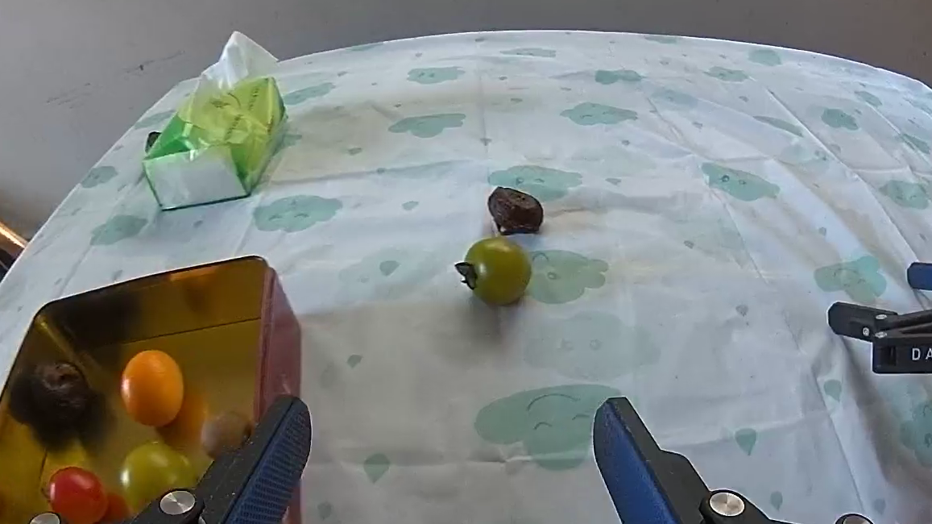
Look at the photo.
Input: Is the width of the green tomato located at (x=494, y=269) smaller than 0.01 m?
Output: No
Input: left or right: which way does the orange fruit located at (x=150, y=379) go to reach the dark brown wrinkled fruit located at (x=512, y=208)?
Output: right
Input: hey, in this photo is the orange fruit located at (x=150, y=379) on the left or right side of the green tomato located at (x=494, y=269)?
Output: left
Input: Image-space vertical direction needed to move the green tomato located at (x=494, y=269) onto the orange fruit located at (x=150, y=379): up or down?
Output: down
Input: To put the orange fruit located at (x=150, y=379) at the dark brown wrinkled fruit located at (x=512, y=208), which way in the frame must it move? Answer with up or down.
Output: up
